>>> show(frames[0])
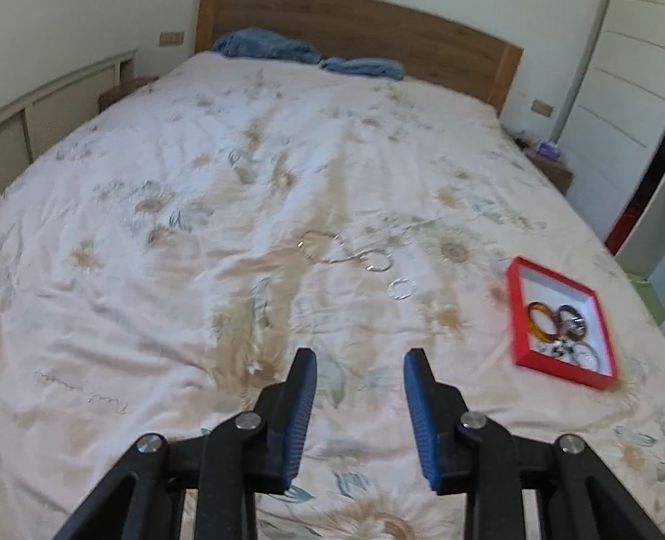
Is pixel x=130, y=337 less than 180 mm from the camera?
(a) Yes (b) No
(b)
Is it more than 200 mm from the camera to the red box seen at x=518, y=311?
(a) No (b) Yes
(b)
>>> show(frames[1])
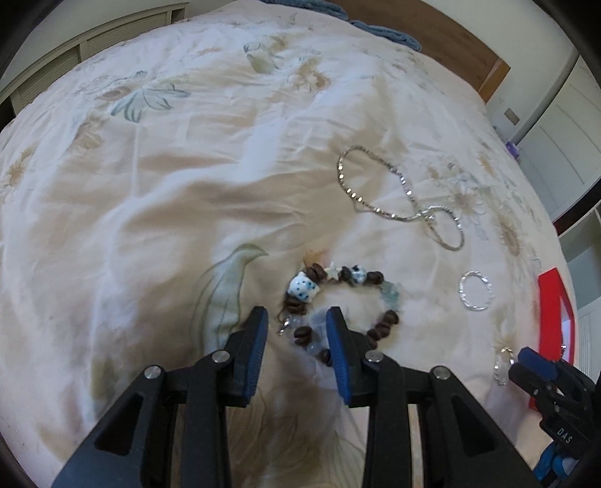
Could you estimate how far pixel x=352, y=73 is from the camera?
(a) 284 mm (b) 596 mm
(a)
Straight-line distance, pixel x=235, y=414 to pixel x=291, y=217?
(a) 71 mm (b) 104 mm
(b)
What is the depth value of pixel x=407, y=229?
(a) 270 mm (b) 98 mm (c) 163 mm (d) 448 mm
(c)
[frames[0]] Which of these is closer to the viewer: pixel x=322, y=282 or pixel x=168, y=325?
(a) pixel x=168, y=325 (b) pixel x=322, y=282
(a)
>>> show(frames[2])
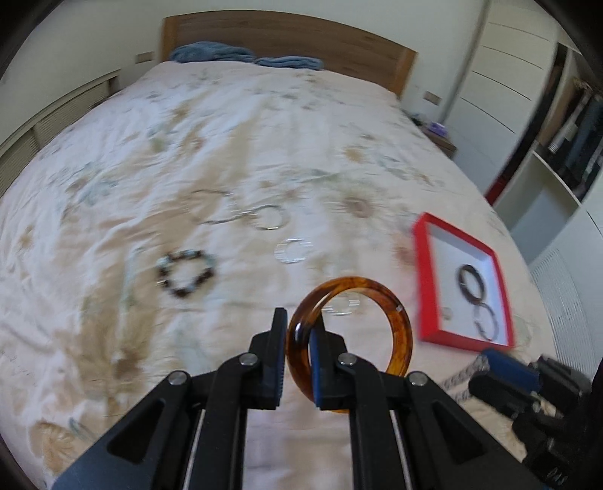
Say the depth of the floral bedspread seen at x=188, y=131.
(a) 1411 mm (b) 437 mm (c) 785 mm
(b)
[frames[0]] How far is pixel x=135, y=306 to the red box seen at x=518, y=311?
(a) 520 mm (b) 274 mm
(a)
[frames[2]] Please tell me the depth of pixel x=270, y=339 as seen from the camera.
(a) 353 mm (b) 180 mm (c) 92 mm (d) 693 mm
(c)
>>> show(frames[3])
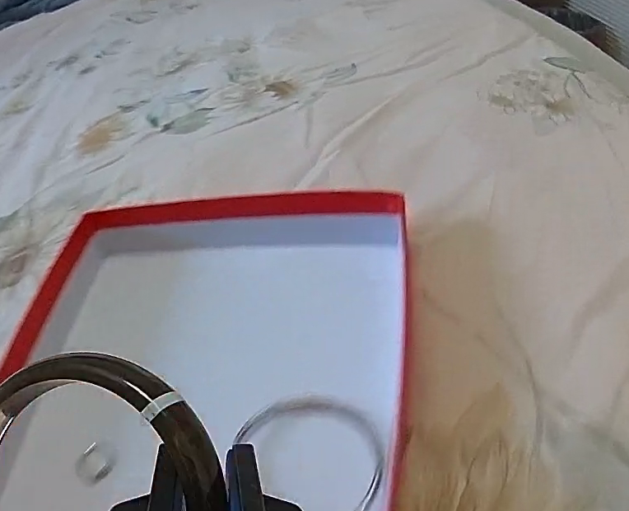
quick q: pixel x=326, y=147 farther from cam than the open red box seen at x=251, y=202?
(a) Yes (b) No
(a)
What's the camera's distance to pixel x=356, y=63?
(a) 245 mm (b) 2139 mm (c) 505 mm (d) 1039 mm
(c)
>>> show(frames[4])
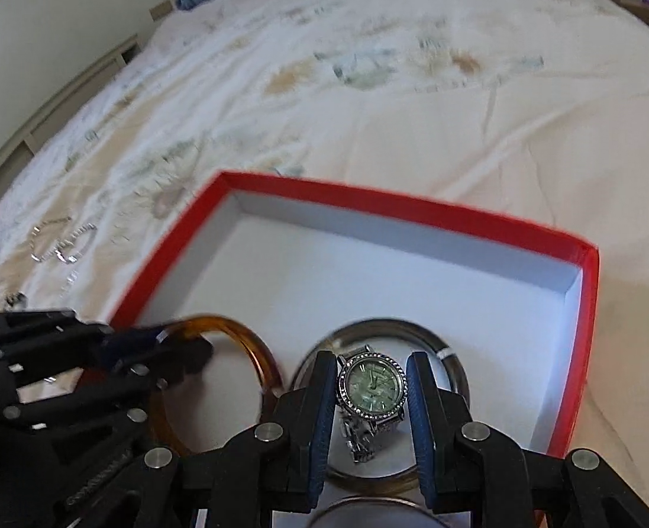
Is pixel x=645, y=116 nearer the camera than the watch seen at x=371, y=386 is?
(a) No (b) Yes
(a)
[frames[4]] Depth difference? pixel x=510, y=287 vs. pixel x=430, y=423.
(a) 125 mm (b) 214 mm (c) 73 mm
(c)
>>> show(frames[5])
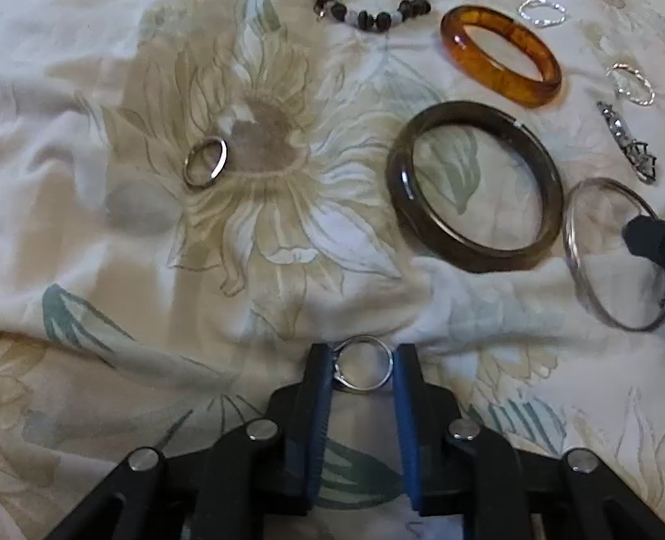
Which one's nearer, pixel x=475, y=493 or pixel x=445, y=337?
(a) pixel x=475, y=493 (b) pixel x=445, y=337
(a)
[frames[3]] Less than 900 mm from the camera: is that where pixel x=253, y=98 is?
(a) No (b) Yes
(b)
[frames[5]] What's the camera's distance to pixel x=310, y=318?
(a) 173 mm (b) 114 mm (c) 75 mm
(b)
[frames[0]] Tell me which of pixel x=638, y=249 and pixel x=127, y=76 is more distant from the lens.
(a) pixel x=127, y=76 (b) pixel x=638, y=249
(a)
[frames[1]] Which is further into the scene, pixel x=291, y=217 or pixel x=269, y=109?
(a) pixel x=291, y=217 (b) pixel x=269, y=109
(b)
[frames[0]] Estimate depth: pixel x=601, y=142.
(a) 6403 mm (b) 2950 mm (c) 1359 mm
(c)
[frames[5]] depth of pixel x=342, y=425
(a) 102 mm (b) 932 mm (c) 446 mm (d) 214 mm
(a)
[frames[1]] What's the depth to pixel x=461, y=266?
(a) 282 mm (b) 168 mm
(b)
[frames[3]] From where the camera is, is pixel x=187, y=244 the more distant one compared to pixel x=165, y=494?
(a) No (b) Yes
(b)
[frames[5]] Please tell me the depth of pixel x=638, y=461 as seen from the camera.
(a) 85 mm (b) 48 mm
(a)
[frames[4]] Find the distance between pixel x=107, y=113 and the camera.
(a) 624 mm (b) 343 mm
(a)
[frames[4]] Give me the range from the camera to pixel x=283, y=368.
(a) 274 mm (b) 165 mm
(b)
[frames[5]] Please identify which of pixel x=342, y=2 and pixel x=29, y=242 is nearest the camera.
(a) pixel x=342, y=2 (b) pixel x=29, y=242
(b)
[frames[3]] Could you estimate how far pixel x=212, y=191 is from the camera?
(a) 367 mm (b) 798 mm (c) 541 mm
(a)
